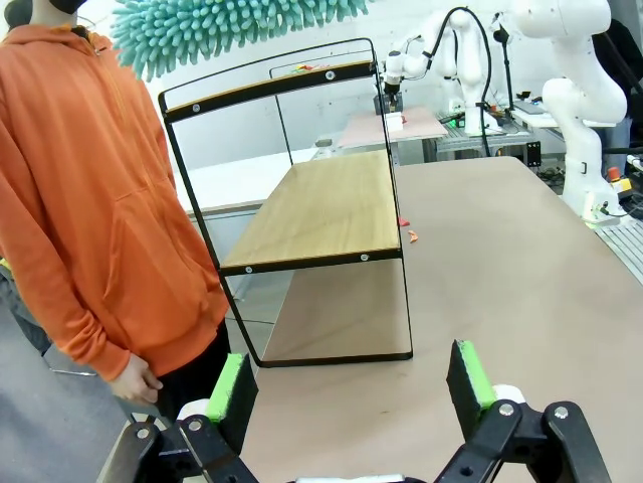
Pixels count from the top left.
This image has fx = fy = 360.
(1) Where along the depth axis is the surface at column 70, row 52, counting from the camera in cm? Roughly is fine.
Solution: 42 cm
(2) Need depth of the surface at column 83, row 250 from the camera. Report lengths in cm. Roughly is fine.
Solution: 46 cm
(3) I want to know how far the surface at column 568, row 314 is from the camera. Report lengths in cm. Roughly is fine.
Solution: 42 cm
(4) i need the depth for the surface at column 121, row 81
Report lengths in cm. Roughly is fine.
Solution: 53 cm
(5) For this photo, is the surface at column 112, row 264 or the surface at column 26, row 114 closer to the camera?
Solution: the surface at column 26, row 114
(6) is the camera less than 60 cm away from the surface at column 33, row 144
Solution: yes
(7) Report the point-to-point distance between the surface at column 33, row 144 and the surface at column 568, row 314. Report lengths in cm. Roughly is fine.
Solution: 77 cm
